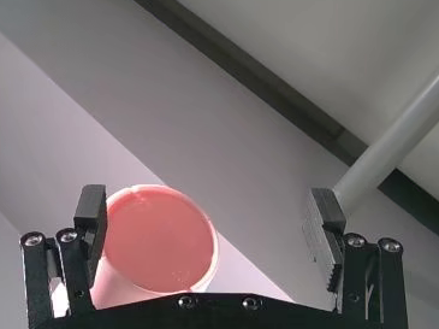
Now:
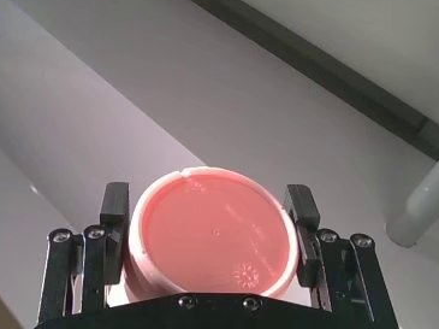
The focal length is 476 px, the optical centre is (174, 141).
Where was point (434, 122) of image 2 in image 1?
[349, 131]
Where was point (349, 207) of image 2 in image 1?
[271, 206]
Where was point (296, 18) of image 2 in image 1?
[233, 26]
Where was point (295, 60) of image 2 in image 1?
[229, 66]
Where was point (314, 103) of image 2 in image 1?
[245, 107]
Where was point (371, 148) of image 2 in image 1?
[293, 152]
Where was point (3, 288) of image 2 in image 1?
out of view
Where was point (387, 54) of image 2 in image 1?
[312, 67]
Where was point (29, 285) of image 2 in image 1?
out of view
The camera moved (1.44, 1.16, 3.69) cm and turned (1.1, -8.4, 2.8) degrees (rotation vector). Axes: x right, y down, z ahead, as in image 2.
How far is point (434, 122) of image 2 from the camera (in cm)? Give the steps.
In image 1: (349, 131)
Lens distortion: small
Without the rotation = (349, 131) rotated by (-1.1, 8.4, -2.8) degrees = (433, 129)
Disparity in y = 129 − 122 = 7 px, too small to triangulate
Estimated depth ≈ 85.8 cm
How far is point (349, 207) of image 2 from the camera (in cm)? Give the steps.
In image 1: (271, 206)
Lens distortion: small
Without the rotation = (271, 206) rotated by (-1.1, 8.4, -2.8) degrees = (350, 212)
Disparity in y = 212 − 207 = 5 px, too small to triangulate
Estimated depth ≈ 73.3 cm
